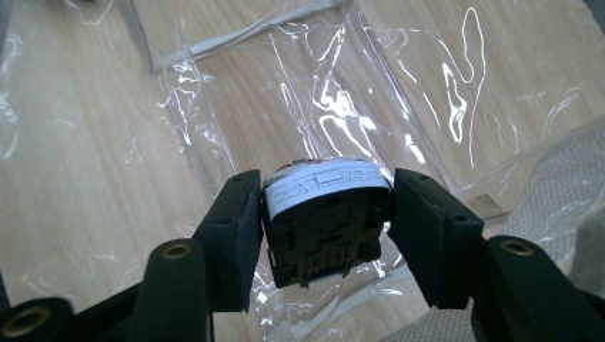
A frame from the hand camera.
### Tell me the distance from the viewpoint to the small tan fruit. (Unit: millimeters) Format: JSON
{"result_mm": null}

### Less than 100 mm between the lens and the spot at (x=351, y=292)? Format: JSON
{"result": false}

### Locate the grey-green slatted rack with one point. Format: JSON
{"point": null}

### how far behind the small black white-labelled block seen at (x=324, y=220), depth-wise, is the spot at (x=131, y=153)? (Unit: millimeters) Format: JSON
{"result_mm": 146}

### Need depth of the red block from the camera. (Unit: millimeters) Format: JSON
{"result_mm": null}

